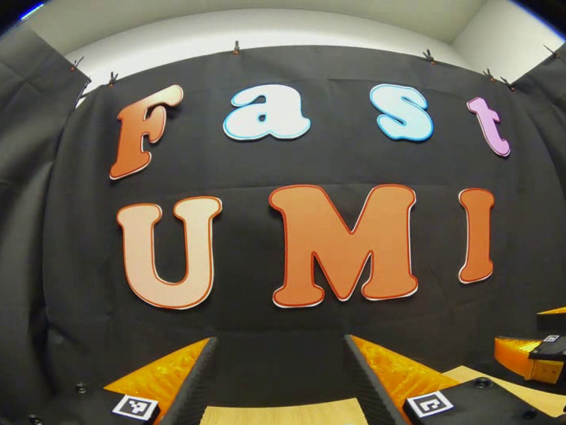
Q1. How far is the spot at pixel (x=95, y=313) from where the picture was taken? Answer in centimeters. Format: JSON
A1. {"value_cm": 51.1}

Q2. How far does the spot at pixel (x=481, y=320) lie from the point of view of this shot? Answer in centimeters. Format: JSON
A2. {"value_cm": 52.4}

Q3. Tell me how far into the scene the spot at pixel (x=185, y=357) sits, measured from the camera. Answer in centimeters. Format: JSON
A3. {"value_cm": 11.3}

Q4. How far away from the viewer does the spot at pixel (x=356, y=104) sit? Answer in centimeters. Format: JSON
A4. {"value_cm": 65.7}

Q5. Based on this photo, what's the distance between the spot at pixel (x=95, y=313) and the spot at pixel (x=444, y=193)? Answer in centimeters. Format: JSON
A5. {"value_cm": 106.6}

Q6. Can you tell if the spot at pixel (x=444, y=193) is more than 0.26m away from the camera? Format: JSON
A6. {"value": true}

